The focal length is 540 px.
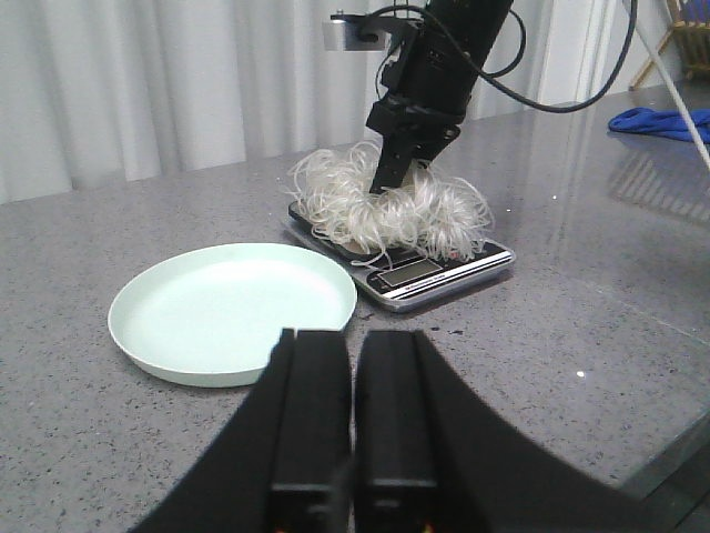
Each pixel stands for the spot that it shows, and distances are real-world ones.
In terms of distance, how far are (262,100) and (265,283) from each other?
0.43m

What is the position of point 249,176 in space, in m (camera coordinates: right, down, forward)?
(-0.146, -0.090, 0.743)

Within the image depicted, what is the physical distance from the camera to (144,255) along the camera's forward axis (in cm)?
52.6

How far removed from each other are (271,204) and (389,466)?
1.919 feet

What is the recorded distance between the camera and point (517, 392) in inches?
14.04

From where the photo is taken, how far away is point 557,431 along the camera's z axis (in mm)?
326

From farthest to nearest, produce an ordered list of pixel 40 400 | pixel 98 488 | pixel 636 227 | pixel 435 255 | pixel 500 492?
pixel 636 227 → pixel 435 255 → pixel 40 400 → pixel 98 488 → pixel 500 492

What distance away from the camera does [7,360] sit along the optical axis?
38.2 cm

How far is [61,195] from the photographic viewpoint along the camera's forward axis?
0.67m

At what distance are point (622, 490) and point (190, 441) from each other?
23.9 cm

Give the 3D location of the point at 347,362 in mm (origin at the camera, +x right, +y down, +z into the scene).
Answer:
(-2, 22, 101)

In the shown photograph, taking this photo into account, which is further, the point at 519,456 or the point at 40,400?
the point at 40,400

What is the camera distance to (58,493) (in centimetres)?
28.5

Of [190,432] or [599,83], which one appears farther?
[599,83]

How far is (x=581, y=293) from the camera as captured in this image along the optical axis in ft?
1.54

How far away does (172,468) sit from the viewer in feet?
0.98

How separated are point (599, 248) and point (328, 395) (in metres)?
0.52

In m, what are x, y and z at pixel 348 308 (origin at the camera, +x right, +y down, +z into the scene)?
(-0.005, 0.050, 0.411)

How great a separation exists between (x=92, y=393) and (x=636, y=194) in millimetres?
636

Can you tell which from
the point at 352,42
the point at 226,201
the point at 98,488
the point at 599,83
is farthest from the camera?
the point at 599,83

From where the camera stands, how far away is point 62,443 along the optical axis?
1.035 feet

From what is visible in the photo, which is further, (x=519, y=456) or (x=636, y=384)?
(x=636, y=384)

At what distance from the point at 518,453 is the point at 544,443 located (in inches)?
10.92
